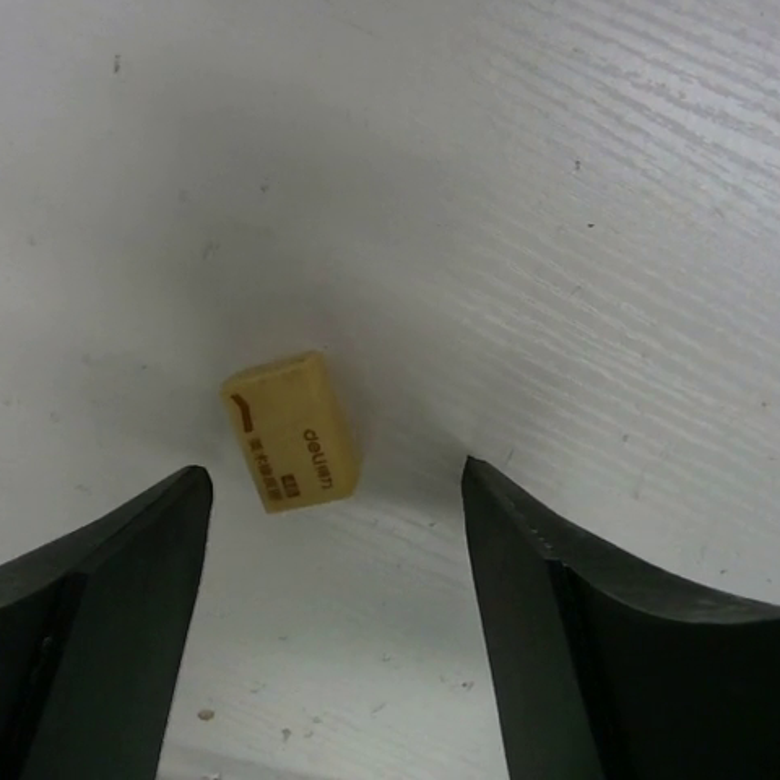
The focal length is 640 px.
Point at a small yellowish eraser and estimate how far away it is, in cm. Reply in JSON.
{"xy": [293, 433], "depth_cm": 14.4}
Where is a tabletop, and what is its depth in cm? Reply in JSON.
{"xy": [600, 179], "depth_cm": 13.0}
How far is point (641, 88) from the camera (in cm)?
12.3
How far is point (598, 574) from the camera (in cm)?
8.1
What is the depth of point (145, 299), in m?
0.152
